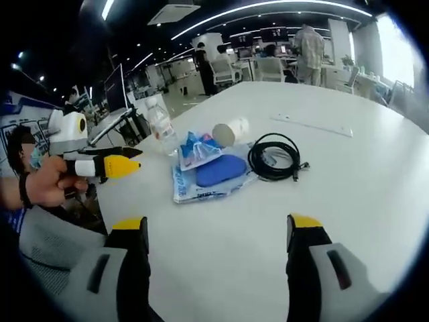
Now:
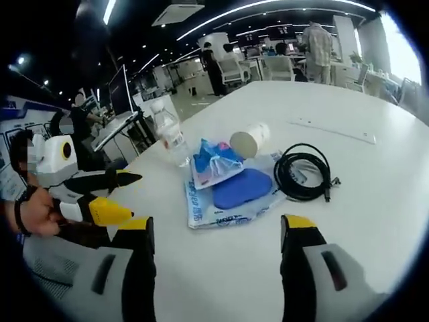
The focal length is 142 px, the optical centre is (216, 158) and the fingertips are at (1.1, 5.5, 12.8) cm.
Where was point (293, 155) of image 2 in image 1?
[266, 143]
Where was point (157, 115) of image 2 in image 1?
[150, 110]
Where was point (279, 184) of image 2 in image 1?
[252, 166]
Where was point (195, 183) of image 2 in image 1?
[181, 166]
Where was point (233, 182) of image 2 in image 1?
[213, 165]
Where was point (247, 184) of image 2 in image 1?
[225, 166]
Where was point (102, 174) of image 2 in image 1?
[109, 148]
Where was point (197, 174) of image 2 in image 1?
[183, 159]
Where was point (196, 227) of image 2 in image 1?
[180, 201]
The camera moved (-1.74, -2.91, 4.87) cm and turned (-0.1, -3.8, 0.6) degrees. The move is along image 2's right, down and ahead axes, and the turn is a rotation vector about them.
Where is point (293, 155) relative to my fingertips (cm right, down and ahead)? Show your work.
In image 1: (266, 143)
Lens distortion: too large to triangulate
Depth by eye ≈ 24.5 cm
Right of the camera ≈ 14.9 cm
Down from the camera ≈ -0.5 cm
From the fingertips = (right, down, depth) - fingertips = (14.9, -0.5, 24.5) - (1.1, 5.5, 12.8) = (13.8, -6.0, 11.7) cm
Between the fingers? no
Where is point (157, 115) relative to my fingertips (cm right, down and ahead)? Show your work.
In image 1: (150, 110)
Lens distortion: too large to triangulate
Depth by eye ≈ 28.6 cm
Right of the camera ≈ -13.2 cm
Down from the camera ≈ -9.5 cm
From the fingertips = (right, down, depth) - fingertips = (-13.2, -9.5, 28.6) - (1.1, 5.5, 12.8) = (-14.3, -15.0, 15.8) cm
Between the fingers? no
